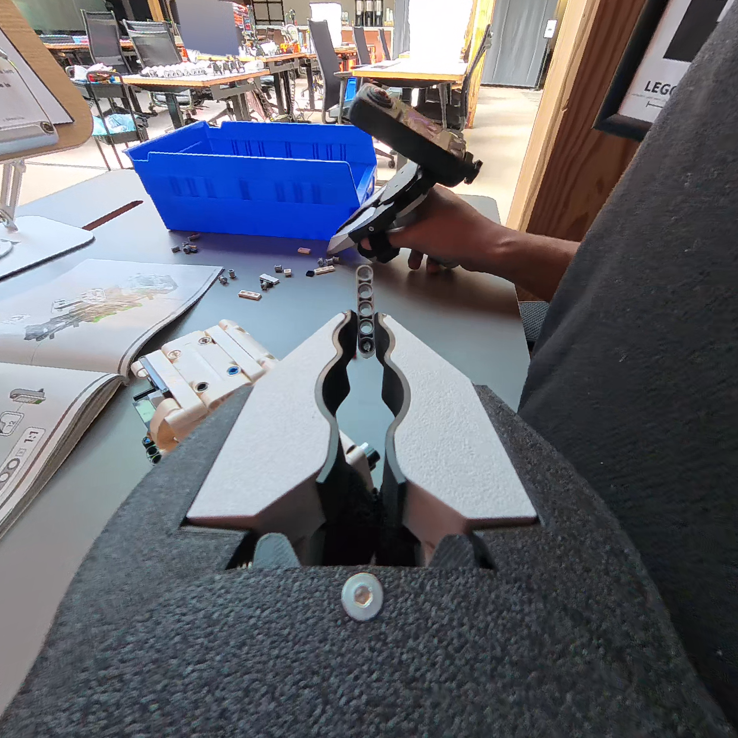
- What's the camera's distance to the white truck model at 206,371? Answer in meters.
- around 0.173 m
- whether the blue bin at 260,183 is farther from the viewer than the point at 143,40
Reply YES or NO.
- NO
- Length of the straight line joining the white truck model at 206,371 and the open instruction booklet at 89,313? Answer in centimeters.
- around 24.8 cm
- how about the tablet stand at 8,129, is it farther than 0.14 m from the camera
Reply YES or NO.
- YES
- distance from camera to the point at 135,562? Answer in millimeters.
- around 58 mm
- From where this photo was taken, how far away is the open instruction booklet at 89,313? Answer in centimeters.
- around 32.9 cm
